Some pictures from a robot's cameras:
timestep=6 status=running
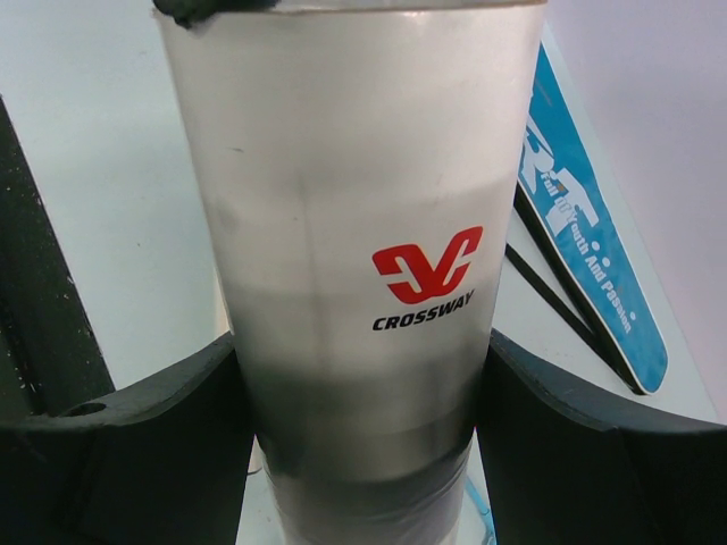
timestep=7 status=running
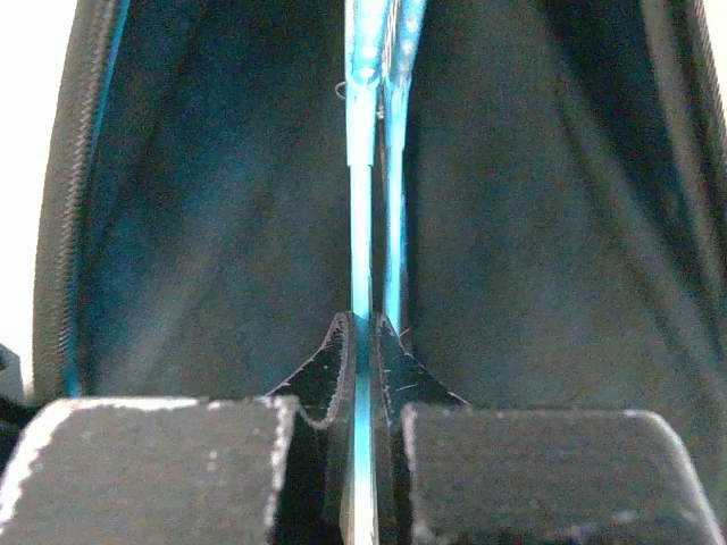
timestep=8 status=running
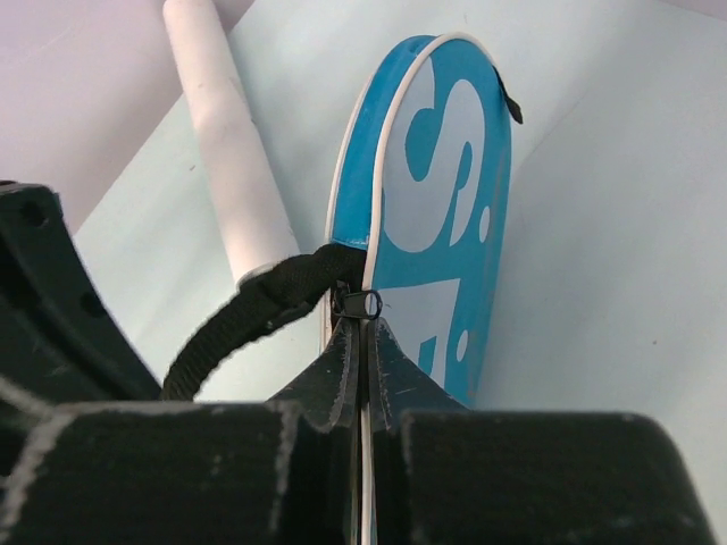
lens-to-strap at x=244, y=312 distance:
13.4 centimetres.
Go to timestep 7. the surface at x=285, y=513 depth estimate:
3.6 centimetres.
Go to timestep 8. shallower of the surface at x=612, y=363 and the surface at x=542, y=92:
The surface at x=612, y=363.
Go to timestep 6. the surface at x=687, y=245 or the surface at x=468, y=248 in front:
The surface at x=468, y=248.
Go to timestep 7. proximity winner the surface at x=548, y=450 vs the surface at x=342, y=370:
The surface at x=548, y=450.
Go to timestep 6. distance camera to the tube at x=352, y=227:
7.0 centimetres.
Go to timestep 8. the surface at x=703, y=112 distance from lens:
32.3 centimetres.
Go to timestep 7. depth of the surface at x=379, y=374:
9.4 centimetres.
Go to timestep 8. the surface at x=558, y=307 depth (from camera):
32.8 centimetres.
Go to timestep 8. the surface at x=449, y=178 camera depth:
19.9 centimetres.
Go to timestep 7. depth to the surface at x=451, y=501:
3.0 centimetres.
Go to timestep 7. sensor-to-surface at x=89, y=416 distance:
3.4 centimetres.
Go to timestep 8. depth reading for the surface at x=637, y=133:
33.6 centimetres.
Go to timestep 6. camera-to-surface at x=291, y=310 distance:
8.0 centimetres.
